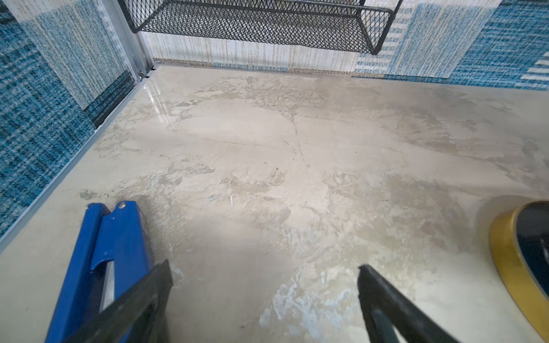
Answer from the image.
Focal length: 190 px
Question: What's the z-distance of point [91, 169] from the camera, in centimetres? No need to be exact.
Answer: 22 cm

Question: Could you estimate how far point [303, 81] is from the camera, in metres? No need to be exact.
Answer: 0.35 m

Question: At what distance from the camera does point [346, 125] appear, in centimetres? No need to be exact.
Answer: 28 cm

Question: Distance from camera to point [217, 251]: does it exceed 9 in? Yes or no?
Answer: No

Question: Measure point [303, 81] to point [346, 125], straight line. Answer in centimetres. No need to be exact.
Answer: 13 cm

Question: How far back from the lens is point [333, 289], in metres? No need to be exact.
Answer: 0.15 m

